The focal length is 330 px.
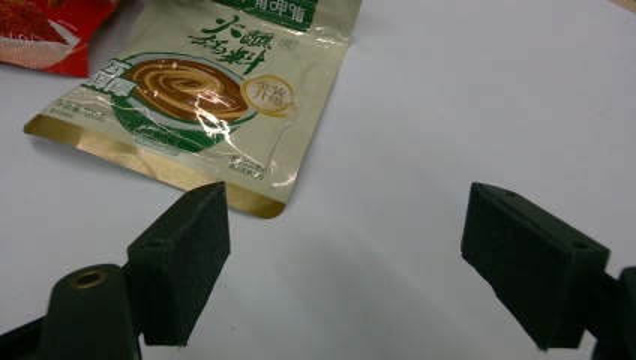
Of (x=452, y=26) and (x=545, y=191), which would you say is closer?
(x=545, y=191)

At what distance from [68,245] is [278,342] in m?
0.091

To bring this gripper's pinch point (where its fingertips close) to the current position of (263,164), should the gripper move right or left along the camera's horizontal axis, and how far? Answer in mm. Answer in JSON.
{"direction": "left", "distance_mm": 33}

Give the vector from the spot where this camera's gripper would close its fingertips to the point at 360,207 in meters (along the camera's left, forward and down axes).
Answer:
(-0.011, 0.038, 0.006)

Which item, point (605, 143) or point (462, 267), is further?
point (605, 143)

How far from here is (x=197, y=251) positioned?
0.074 meters

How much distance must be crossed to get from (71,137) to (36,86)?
2.15 inches

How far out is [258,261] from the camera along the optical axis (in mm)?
132

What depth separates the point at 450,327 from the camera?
0.413 feet

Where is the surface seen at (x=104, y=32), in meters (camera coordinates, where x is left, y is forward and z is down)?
(0.130, 0.197, -0.090)

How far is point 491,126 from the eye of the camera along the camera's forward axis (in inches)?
7.37

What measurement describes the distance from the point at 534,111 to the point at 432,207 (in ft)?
0.344

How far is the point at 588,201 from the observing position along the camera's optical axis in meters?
0.165

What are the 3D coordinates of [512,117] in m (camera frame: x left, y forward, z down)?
(-0.116, 0.193, -0.037)

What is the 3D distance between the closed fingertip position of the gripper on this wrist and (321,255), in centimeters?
3.5

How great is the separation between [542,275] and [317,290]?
0.079 metres

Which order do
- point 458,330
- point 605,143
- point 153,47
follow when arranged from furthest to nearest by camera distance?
point 605,143 > point 153,47 > point 458,330

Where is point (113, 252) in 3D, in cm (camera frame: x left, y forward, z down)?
(8.1, 12.8, 2.9)

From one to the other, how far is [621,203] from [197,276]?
207mm

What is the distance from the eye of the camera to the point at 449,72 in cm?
21.0

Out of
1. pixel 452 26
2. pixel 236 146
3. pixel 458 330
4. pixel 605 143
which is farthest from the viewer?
pixel 452 26

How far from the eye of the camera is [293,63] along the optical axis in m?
0.189

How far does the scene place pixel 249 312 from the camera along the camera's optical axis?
121mm

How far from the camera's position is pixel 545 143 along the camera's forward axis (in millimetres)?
185

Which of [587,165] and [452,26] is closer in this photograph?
[587,165]

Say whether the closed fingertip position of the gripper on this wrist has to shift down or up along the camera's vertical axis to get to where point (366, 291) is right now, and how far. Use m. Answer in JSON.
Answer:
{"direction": "down", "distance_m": 0.038}

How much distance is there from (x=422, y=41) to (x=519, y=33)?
82 millimetres
